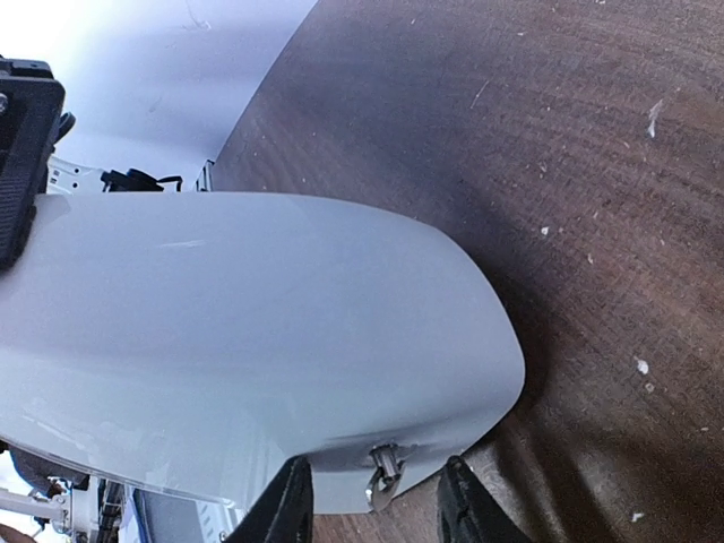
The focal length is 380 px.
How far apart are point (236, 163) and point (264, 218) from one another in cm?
42.4

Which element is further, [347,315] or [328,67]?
[328,67]

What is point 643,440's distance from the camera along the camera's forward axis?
0.083 m

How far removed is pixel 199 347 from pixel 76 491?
909mm

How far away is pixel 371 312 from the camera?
9.3 centimetres

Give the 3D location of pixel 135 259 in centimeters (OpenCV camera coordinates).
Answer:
(-5.7, -0.2, 8.2)

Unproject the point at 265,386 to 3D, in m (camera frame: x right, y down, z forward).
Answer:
(-0.021, 0.024, 0.075)

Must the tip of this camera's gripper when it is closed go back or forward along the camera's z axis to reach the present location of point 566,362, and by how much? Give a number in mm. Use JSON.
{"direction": "forward", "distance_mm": 18}

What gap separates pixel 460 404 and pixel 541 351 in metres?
0.043

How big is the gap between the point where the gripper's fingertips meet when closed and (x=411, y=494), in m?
0.058

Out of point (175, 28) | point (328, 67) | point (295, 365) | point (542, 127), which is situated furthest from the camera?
point (175, 28)

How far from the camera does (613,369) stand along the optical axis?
97mm

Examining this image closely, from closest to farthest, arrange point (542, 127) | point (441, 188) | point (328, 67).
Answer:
1. point (542, 127)
2. point (441, 188)
3. point (328, 67)

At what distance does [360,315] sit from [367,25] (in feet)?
1.103

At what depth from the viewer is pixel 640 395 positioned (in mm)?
88

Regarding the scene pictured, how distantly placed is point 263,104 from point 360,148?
12.65 inches

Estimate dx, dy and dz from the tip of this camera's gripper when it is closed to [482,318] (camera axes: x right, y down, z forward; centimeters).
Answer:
(3.0, -4.1, 1.1)

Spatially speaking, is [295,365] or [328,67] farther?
[328,67]

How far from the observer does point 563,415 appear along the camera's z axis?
0.104 metres

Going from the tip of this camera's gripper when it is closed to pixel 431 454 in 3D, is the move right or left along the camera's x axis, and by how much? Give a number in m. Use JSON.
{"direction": "right", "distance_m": 0.018}

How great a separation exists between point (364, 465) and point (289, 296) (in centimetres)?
5.3

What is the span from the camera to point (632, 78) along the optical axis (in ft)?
0.374

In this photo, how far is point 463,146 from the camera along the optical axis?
6.94 inches

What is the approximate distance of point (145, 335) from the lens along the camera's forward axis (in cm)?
7.1

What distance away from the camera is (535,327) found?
123 mm

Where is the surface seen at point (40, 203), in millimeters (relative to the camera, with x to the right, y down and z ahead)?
(-94, -19, 81)

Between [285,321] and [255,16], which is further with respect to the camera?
[255,16]
